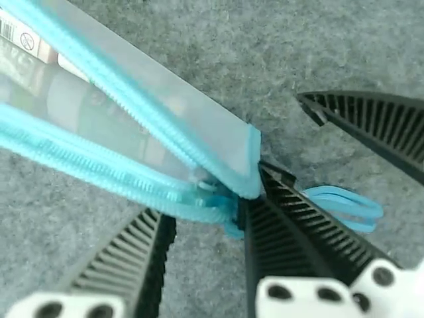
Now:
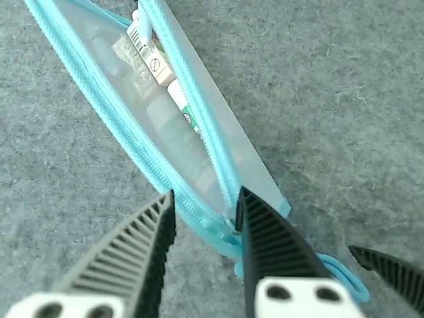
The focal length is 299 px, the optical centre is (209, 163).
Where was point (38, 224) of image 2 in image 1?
out of view
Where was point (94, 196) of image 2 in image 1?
out of view
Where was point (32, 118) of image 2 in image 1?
out of view
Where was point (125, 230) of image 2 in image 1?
on the gripper
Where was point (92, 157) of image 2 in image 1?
out of view
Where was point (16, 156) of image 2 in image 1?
out of view
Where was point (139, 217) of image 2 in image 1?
on the gripper
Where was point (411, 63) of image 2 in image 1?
out of view
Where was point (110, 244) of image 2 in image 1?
on the gripper
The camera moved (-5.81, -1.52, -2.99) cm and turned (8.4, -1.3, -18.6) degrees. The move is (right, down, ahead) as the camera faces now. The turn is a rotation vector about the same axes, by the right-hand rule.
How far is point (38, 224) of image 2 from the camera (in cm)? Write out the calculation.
Same point in image 1: out of view, so can't triangulate
Depth by eye ≈ 22.6 cm
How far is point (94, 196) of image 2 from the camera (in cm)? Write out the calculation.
Same point in image 1: out of view, so can't triangulate
Depth by eye ≈ 23.0 cm
